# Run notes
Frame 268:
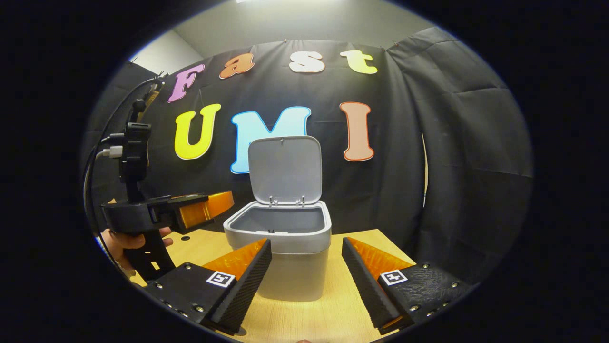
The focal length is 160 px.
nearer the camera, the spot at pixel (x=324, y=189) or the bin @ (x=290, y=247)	The bin @ (x=290, y=247).
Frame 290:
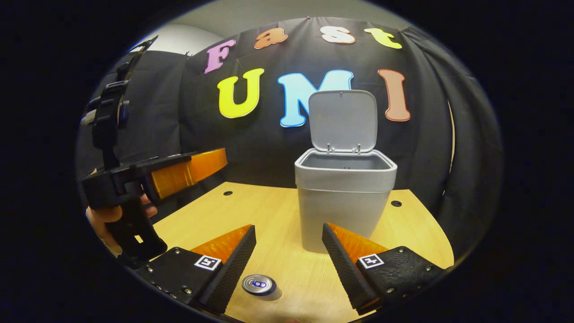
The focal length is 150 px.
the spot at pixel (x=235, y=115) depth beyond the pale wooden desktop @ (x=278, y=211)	17 centimetres.
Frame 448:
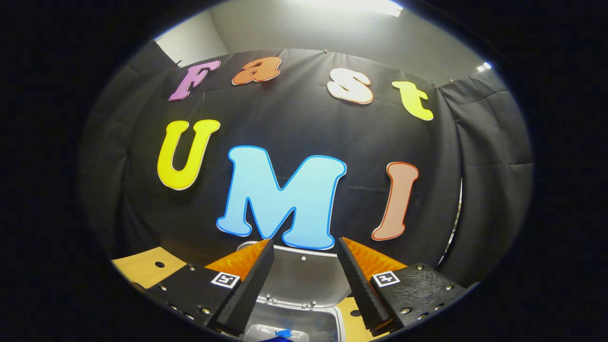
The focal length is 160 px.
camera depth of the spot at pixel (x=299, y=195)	39 centimetres.
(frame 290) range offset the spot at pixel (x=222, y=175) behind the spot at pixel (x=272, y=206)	30 centimetres.
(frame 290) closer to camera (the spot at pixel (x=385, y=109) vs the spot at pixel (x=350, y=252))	The spot at pixel (x=350, y=252).
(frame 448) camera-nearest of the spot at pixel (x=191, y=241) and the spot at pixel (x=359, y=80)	The spot at pixel (x=191, y=241).
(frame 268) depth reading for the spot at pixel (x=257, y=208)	38 centimetres.
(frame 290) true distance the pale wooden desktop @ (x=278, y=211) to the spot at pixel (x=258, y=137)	41 centimetres.
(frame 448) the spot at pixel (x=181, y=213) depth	40 centimetres.
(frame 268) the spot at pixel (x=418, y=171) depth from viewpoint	59 centimetres.
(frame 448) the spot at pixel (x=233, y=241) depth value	39 centimetres.
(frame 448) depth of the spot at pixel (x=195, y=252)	40 centimetres.
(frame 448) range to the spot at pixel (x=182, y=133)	42 centimetres.
